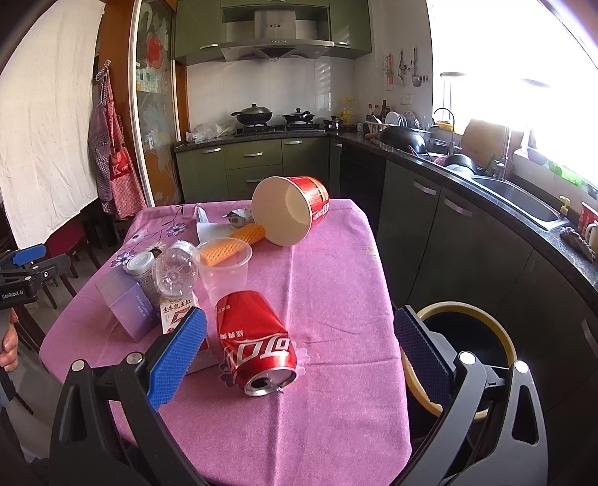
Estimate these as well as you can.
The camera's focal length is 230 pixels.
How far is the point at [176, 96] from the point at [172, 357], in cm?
217.8

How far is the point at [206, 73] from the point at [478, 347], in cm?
254.8

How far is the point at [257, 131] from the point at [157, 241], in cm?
162.5

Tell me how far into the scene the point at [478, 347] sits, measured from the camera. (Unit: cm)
28.5

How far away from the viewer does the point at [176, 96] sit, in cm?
147.1

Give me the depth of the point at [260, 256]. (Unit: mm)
339

